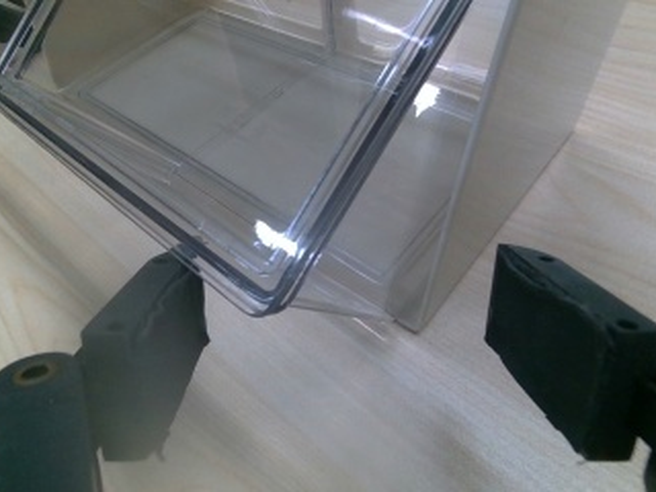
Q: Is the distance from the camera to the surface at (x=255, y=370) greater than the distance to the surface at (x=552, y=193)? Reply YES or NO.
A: NO
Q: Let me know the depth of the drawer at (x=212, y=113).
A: About 24.5 cm from the camera.
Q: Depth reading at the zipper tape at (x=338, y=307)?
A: No zipper tape in view, so I can't say.
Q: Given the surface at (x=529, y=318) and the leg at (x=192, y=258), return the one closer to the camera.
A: I'd need a view that shows the leg, and this one doesn't.
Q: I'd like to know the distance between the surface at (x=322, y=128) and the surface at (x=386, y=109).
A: They're about 15.4 cm apart.
